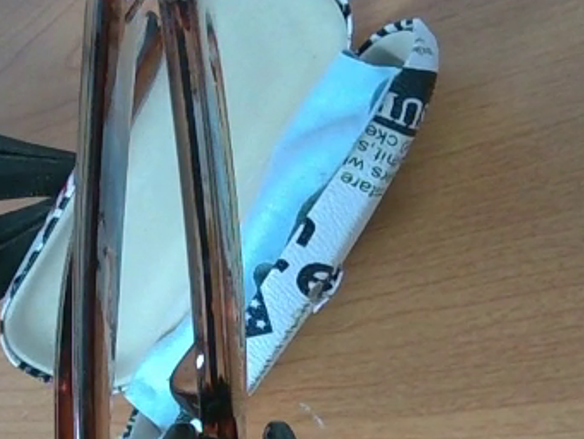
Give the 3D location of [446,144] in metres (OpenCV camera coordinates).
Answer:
(0.044, -0.021, 0.198)

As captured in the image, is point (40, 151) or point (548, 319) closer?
point (548, 319)

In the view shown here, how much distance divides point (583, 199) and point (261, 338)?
8.8 centimetres

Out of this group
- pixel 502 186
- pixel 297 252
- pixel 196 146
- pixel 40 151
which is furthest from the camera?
pixel 40 151

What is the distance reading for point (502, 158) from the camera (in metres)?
0.189

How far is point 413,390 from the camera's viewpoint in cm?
19.3

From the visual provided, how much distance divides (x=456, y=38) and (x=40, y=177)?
0.137 metres

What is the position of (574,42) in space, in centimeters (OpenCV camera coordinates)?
(7.3, -4.6, 18.3)

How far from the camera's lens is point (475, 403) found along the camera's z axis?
0.183 metres

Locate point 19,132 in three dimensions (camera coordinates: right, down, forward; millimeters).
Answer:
(-132, -42, 312)

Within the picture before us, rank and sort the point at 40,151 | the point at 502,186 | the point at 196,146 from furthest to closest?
the point at 40,151, the point at 502,186, the point at 196,146

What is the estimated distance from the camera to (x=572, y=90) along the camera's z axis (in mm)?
181

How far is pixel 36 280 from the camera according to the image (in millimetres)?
210

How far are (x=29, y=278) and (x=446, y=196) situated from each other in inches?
5.18

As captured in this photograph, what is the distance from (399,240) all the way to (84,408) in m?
0.129

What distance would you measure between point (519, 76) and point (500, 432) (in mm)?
95

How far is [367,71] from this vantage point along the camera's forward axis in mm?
182

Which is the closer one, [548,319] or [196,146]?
[196,146]

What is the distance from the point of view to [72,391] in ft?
0.290

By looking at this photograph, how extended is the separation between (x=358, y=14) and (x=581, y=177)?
0.086 m

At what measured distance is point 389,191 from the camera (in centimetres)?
20.5

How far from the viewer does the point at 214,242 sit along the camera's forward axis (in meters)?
0.089
